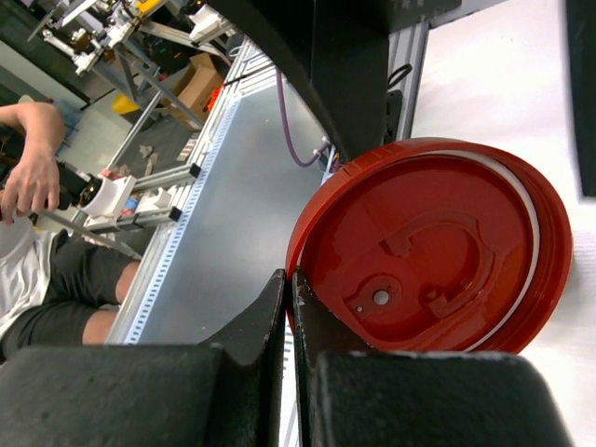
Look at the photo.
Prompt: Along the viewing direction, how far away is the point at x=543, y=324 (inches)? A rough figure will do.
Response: 6 inches

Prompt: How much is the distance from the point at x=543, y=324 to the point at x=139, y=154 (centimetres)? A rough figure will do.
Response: 399 centimetres

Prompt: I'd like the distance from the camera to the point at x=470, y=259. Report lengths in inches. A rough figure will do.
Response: 6 inches

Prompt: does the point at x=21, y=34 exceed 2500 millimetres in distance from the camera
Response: yep

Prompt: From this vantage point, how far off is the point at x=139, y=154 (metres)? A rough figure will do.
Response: 3.68 metres

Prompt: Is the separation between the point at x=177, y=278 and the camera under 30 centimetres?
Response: nope

